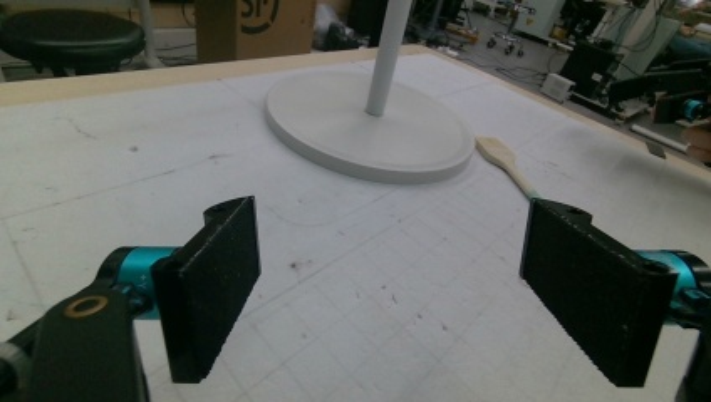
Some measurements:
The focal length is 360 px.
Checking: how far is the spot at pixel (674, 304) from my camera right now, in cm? 7
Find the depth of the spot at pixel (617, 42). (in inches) 111
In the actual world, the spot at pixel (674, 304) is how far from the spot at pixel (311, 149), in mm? 250
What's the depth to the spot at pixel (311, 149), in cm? 29
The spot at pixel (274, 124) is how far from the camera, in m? 0.32
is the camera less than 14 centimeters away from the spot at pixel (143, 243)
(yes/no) no
